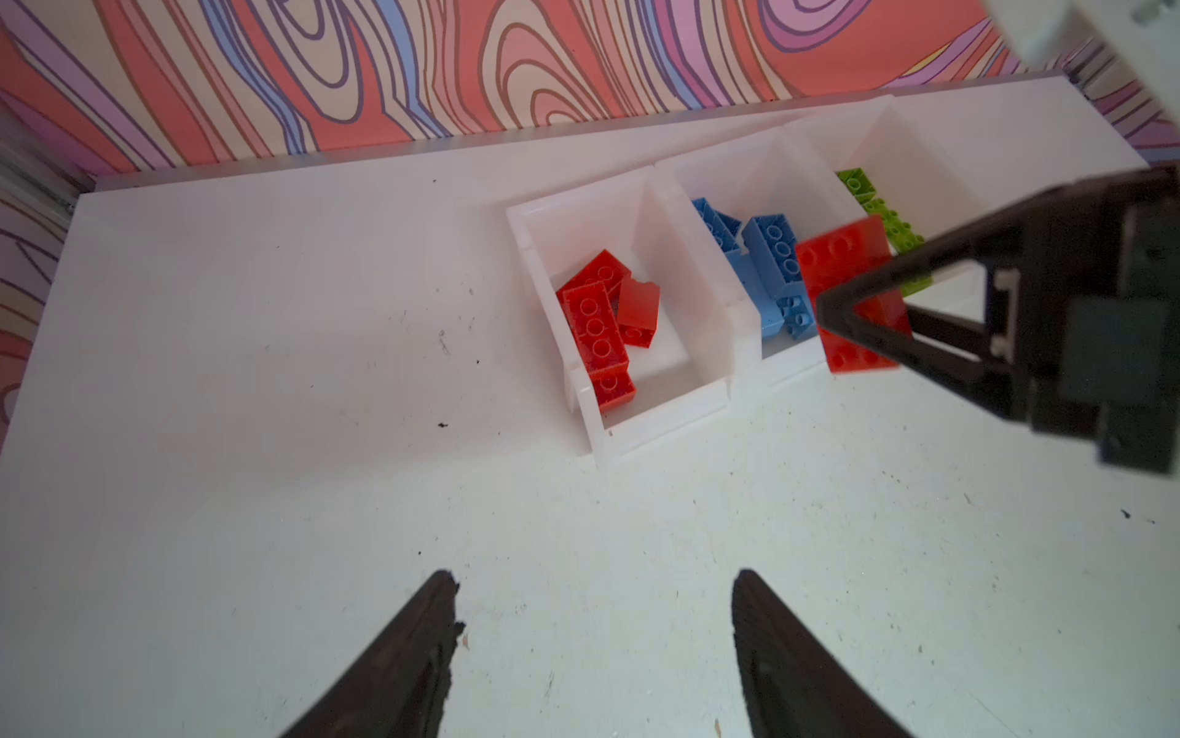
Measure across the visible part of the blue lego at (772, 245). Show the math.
True size ≈ 6.2 cm
Opposite edges: (759, 216), (790, 284)
Size in pixels = √((790 − 759)² + (284 − 216)²) = 75 px
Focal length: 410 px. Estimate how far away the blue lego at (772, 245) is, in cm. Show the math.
Depth = focal length × true size / size in pixels = 410 × 6.2 / 75 = 33.9 cm
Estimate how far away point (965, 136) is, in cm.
47.9
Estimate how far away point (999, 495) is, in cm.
32.0
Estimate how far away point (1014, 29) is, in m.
0.12
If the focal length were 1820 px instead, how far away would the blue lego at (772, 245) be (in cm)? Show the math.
Depth = focal length × true size / size in pixels = 1820 × 6.2 / 75 = 150.5 cm
